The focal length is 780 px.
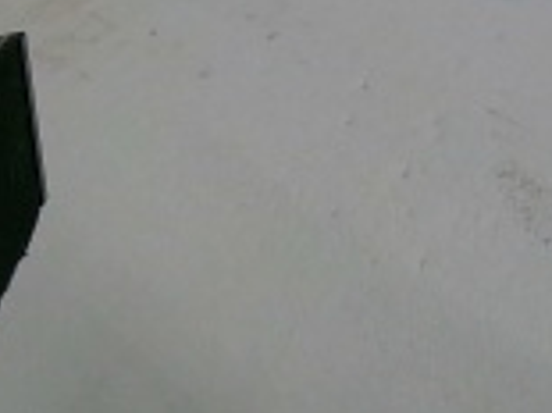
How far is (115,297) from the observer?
20.7 centimetres

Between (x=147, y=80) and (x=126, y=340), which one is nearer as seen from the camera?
(x=126, y=340)

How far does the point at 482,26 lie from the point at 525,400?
15.1cm

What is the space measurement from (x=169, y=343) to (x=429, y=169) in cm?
9.6

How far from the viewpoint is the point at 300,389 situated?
0.19 meters

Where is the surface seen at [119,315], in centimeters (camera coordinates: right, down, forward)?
(-4.1, 2.8, 20.3)

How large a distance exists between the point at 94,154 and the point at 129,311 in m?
0.06

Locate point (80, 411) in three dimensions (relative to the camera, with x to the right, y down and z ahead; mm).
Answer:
(-46, 48, 186)

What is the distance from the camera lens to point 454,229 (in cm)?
22.4

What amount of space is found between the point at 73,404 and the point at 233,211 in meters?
0.07

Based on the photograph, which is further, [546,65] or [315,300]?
[546,65]

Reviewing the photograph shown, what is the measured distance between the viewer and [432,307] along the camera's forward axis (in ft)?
0.68

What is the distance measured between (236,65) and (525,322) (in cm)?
12.9

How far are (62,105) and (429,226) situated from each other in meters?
0.13

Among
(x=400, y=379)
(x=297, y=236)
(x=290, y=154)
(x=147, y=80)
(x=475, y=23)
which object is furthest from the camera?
(x=475, y=23)

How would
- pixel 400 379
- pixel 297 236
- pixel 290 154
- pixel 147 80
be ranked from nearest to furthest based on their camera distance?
1. pixel 400 379
2. pixel 297 236
3. pixel 290 154
4. pixel 147 80

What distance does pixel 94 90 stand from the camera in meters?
0.26

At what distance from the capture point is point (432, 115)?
255 mm

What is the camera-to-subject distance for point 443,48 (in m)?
0.28

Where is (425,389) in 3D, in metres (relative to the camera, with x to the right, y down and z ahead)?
(0.036, 0.043, 0.192)

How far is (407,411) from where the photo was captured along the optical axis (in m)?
0.19

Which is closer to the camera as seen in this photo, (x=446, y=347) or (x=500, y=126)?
(x=446, y=347)

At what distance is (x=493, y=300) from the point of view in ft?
0.68
